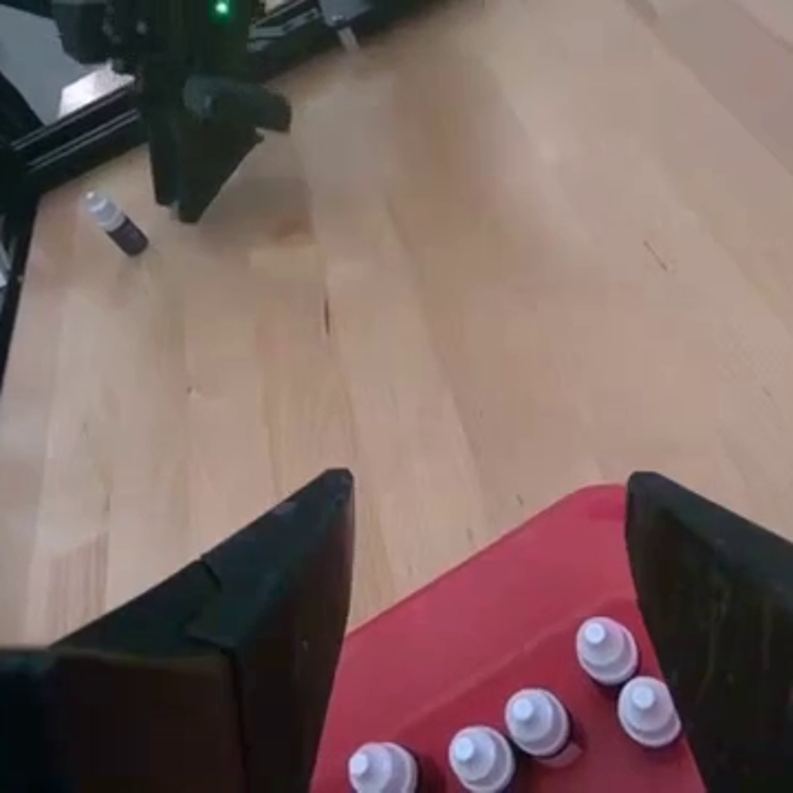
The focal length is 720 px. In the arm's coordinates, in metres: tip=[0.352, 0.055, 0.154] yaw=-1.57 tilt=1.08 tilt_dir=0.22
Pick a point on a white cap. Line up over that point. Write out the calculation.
White cap: at (648, 719)
Spot straight below the gripper: (632, 721)
Error right in the image ≈ 0.005 m
Error up in the image ≈ 0.000 m
Image right, in the arm's axes = (cos(yaw), sin(yaw)) = (cos(-1.57), sin(-1.57)) = (0.001, -1.000)
Image up, in the arm's axes = (-sin(yaw), cos(yaw)) = (1.000, 0.001)
Move = error right * image right + error up * image up = 0.005 * (0.001, -1.000) + 0.000 * (1.000, 0.001) = (0.000, -0.005) m
Goal = tip + move = (0.352, 0.055) + (0.000, -0.005) = (0.352, 0.050) m
Distance to move = sqrt(0.000^2 + (-0.005)^2) = 0.005 m
Lined up already (within 0.02 m)? 0.005 < 0.02, so yes
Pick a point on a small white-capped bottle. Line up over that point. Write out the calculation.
Small white-capped bottle: at (379, 761)
Spot straight below the gripper: (632, 721)
Error right in the image ≈ -0.074 m
Error up in the image ≈ -0.007 m
Image right, in the arm's axes = (cos(yaw), sin(yaw)) = (cos(-1.57), sin(-1.57)) = (0.001, -1.000)
Image up, in the arm's axes = (-sin(yaw), cos(yaw)) = (1.000, 0.001)
Move = error right * image right + error up * image up = -0.074 * (0.001, -1.000) + (-0.007) * (1.000, 0.001) = (-0.007, 0.074) m
Goal = tip + move = (0.352, 0.055) + (-0.007, 0.074) = (0.345, 0.129) m
Distance to move = sqrt((-0.007)^2 + 0.074^2) = 0.074 m
Lined up already (within 0.02 m)? 0.074 >= 0.02, so no
